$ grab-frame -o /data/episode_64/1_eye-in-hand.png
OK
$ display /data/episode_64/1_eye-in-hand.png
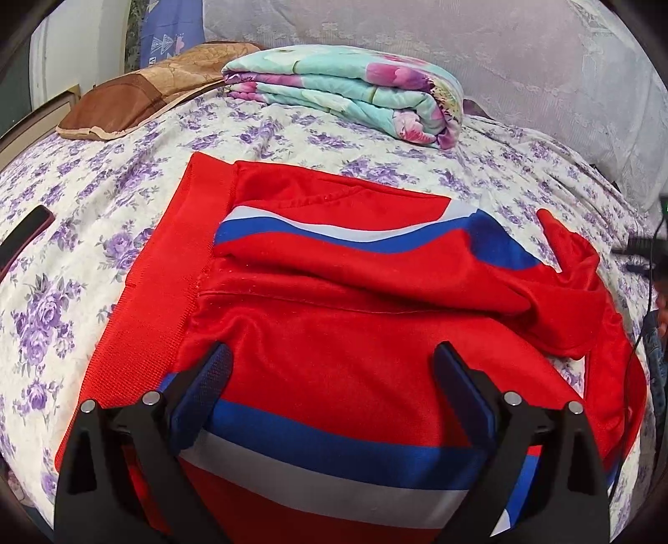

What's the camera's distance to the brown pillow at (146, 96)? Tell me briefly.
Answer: 272 mm from the camera.
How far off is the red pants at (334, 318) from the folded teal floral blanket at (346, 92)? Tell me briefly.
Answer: Roughly 370 mm.
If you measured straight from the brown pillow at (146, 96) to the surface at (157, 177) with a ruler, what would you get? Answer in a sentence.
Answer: That's roughly 282 mm.
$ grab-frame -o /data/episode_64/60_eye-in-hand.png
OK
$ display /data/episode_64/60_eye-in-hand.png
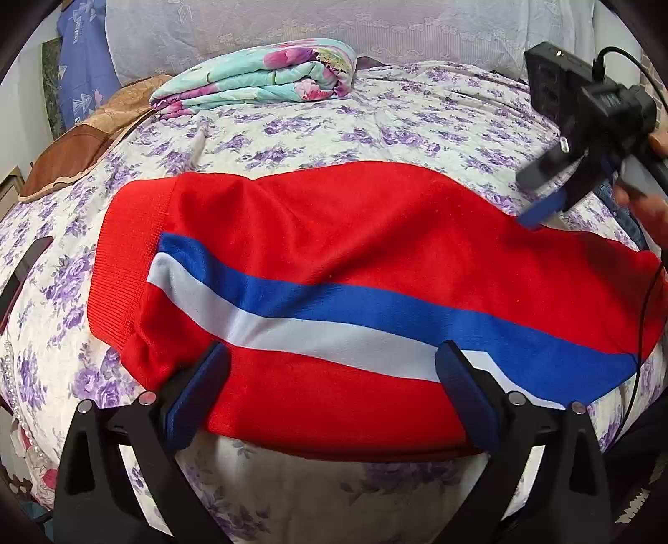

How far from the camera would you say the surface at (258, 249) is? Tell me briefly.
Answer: About 122 mm from the camera.
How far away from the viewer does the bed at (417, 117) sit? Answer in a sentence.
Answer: The camera is 389 mm from the bed at (417, 117).
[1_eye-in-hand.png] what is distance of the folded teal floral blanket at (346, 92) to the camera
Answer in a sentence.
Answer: I'd say 330 mm.
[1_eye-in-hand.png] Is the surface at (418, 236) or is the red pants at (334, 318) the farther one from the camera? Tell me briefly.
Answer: the surface at (418, 236)
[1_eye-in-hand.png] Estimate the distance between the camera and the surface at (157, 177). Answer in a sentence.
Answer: It's roughly 187 mm from the lens.
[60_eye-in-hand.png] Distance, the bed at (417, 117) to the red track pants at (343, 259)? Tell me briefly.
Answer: Roughly 418 mm in a straight line.
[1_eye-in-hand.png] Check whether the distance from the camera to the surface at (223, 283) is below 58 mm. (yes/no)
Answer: No
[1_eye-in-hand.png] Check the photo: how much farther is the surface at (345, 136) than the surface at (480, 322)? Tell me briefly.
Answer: Around 167 mm, I think.
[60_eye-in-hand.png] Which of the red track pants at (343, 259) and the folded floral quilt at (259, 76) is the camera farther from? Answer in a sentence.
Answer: The folded floral quilt is further.
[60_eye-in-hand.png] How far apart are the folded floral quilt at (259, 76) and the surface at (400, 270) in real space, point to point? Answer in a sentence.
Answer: I'd say 488 mm.
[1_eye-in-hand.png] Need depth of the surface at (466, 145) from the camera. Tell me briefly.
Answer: Maybe 444 mm.
